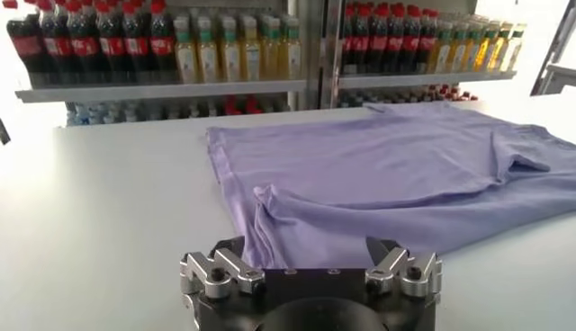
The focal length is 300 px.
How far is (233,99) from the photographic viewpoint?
45.91 inches

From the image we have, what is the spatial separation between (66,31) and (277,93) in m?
0.730

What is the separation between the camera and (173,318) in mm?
208

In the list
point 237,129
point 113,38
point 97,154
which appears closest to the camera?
point 97,154

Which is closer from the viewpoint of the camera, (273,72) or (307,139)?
(307,139)

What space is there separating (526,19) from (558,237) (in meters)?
1.424

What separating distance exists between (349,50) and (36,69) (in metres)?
0.993

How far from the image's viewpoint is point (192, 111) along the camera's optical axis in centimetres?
114.3

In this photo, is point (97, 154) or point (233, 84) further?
point (233, 84)

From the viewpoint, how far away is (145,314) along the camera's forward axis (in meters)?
0.210

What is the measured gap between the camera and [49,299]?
217 millimetres

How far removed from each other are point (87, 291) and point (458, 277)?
0.292 m

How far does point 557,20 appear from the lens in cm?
117.9

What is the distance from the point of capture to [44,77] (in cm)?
87.7

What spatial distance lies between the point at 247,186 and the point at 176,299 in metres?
0.153

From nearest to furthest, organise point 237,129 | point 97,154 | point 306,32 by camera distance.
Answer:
point 97,154 → point 237,129 → point 306,32

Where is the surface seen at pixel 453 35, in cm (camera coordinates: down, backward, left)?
(-52.6, -114.9, -64.5)

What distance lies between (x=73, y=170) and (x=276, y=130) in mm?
282

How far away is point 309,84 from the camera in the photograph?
1052 millimetres

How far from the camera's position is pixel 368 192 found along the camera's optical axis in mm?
346

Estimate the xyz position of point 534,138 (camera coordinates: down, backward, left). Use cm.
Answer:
(-5.5, -50.2, -42.0)

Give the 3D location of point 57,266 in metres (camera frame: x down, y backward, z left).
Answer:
(0.079, -0.242, 0.190)
